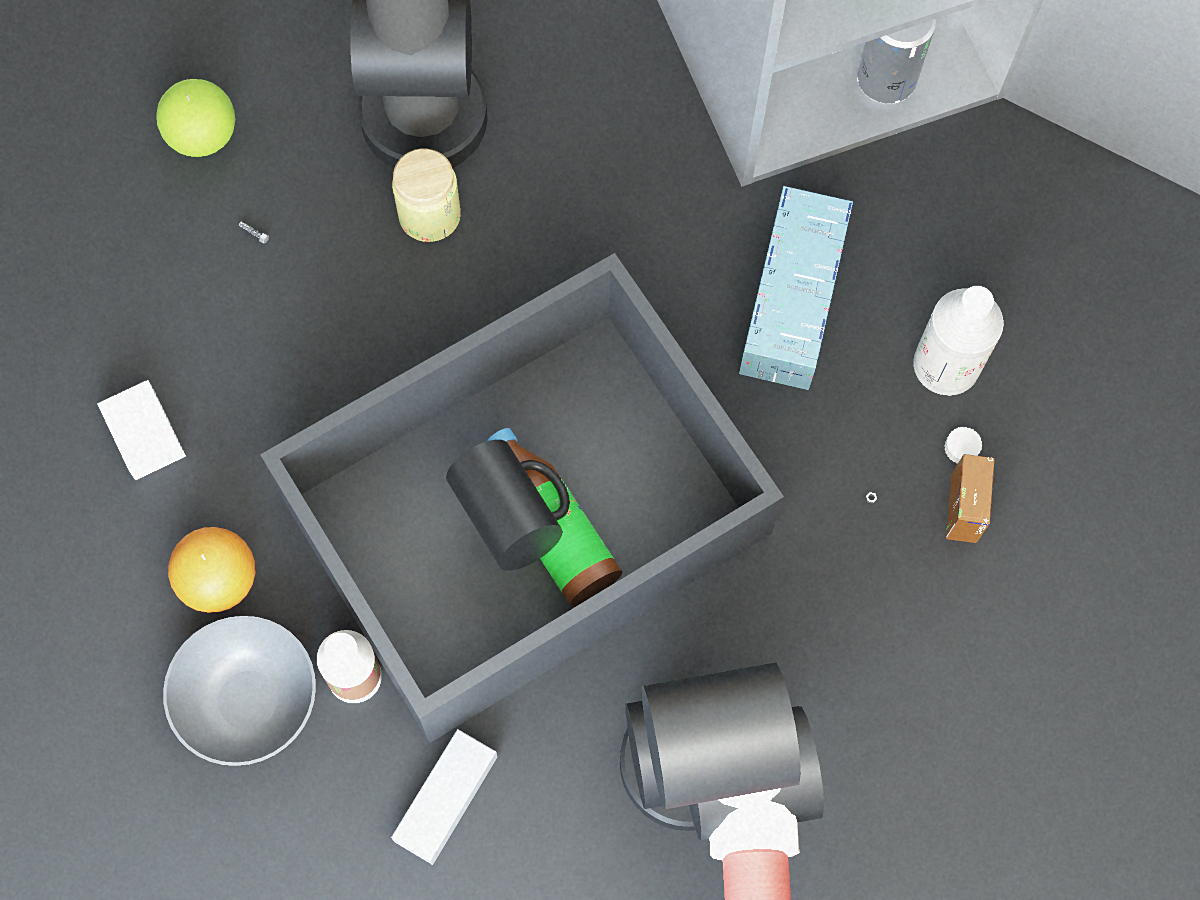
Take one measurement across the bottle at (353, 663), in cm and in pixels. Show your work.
True size ≈ 5.1 cm
Edge pixels: (325, 678), (374, 654)
Apparent size = √((374 - 325)² + (678 - 654)²) = 55 px
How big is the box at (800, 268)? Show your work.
True size ≈ 20.2 cm
Edge pixels: (774, 381), (818, 194)
Apparent size = √((818 - 774)² + (381 - 194)²) = 192 px
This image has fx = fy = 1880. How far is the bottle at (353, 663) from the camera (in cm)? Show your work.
Distance from the camera = focal length · true size / apparent size = 1880 · 5.1 / 55 = 174.3 cm
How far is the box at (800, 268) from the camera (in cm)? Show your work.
Distance from the camera = focal length · true size / apparent size = 1880 · 20.2 / 192 = 197.8 cm
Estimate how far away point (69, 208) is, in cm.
200.9
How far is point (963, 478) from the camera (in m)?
1.847
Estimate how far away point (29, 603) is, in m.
1.864
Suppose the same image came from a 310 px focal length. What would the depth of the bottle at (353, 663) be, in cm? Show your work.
Distance from the camera = focal length · true size / apparent size = 310 · 5.1 / 55 = 28.7 cm
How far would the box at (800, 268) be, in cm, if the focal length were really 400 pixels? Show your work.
Distance from the camera = focal length · true size / apparent size = 400 · 20.2 / 192 = 42.1 cm
